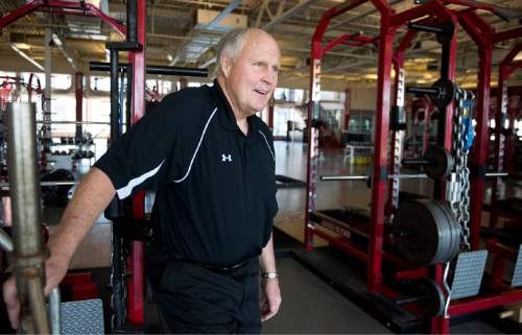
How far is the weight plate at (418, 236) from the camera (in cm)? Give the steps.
Edge pixels: (416, 200), (416, 264)
Physical span ≈ 33.6 cm
Apparent span = 264 - 200 = 64 px
Focal length ≈ 410 px
Distance = focal length * physical span / apparent span = 410 * 33.6 / 64 = 215.2 cm
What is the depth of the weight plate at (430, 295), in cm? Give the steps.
Edge pixels: (422, 278), (435, 316)
Physical span ≈ 21.0 cm
Apparent span = sqrt((435 - 422)^2 + (316 - 278)^2) = 40 px
Distance = focal length * physical span / apparent span = 410 * 21.0 / 40 = 215.2 cm
